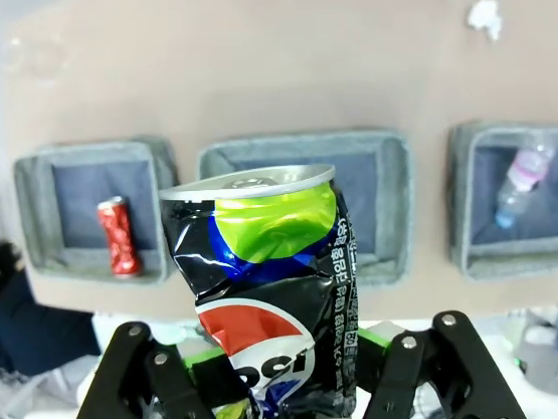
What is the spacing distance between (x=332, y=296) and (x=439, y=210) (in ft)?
1.665

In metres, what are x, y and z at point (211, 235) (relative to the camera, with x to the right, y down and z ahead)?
(-0.017, 0.007, 0.091)

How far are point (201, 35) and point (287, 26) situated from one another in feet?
0.431

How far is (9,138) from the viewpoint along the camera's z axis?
23.34 inches

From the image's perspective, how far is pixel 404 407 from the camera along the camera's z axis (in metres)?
0.078

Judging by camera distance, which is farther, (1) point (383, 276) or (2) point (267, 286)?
(1) point (383, 276)

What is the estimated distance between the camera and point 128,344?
10.7cm

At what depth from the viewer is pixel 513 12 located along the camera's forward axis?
1.476ft

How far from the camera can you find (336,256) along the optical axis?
3.85 inches

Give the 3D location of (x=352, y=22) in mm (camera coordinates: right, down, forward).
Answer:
(108, -274, 490)

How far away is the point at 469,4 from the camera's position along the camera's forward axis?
0.459 metres

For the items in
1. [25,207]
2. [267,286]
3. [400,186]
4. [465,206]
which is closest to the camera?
[267,286]

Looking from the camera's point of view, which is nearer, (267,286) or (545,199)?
(267,286)

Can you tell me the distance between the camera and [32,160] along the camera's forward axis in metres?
0.549

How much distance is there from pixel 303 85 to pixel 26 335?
154.6 cm

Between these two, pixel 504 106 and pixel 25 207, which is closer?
pixel 504 106

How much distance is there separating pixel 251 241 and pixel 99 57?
59.9cm

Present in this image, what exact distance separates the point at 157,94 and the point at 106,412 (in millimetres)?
542

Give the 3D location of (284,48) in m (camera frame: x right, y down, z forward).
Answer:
(0.007, -0.236, 0.511)

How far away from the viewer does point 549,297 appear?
1.844 ft

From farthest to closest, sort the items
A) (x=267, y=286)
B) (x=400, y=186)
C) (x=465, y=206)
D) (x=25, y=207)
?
1. (x=25, y=207)
2. (x=400, y=186)
3. (x=465, y=206)
4. (x=267, y=286)

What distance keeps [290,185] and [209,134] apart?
488 mm

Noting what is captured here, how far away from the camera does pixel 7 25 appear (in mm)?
535
